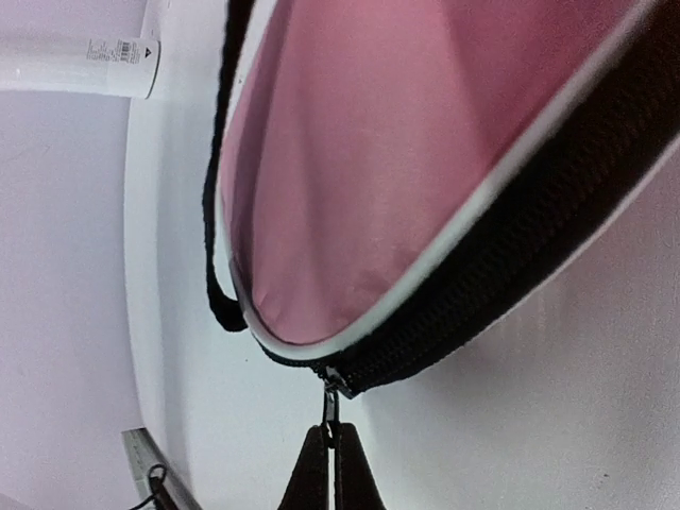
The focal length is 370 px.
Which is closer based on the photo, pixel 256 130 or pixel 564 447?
pixel 564 447

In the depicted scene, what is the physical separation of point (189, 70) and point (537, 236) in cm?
26.8

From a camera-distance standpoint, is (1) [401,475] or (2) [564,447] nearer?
(2) [564,447]

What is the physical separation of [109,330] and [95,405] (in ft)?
0.36

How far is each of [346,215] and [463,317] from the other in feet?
0.16

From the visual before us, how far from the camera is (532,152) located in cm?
6.9

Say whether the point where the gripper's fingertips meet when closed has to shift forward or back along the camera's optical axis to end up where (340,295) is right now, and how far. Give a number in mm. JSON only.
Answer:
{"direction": "forward", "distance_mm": 20}

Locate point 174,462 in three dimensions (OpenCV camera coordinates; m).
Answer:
(-0.169, 0.222, 0.324)

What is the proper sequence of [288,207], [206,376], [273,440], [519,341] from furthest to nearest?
[206,376] > [273,440] > [288,207] > [519,341]

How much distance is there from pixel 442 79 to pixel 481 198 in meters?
0.03

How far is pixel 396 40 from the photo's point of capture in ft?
0.31

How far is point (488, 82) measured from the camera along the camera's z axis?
7.5 cm

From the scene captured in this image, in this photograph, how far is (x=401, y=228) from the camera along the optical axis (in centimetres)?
9.7

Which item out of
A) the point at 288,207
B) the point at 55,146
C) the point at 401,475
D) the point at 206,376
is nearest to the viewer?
the point at 401,475

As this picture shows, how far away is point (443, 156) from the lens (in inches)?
3.42

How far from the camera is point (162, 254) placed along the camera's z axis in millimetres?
287

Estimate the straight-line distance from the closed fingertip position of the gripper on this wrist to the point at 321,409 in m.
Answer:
0.04

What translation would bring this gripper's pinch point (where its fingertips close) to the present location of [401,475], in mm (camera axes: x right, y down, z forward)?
(23, 21, 11)

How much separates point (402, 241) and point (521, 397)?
0.05m

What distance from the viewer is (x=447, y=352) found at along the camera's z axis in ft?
0.30

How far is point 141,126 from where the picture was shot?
36.2cm

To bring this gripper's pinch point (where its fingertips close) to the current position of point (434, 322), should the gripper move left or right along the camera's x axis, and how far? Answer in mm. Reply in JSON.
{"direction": "right", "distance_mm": 27}

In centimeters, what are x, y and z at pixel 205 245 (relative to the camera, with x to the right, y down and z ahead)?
(-7.6, -0.6, 21.1)

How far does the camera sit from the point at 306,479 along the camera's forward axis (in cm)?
6.6

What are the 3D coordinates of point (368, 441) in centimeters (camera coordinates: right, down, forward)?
(1.2, 6.4, 11.5)

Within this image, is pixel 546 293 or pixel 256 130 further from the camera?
pixel 256 130
